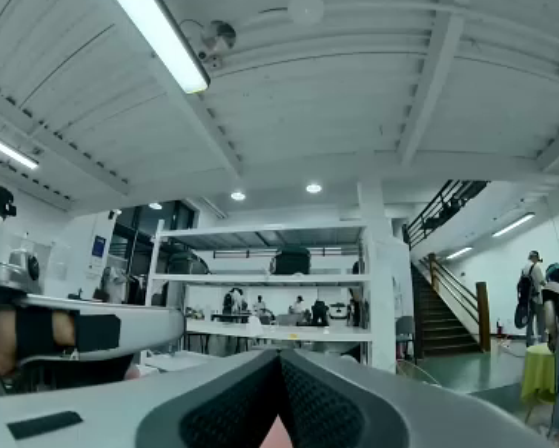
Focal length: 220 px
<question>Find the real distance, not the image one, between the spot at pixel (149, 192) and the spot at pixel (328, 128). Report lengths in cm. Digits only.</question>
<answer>265.5</answer>
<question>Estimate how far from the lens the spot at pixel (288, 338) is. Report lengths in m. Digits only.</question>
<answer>1.491</answer>
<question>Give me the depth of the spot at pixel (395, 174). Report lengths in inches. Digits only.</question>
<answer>91.5</answer>
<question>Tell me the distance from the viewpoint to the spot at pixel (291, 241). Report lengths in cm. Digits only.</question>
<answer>213.4</answer>
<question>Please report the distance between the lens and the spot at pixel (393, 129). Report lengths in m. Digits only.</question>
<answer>2.058</answer>
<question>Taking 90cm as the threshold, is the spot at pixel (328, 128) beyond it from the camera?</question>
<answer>yes</answer>
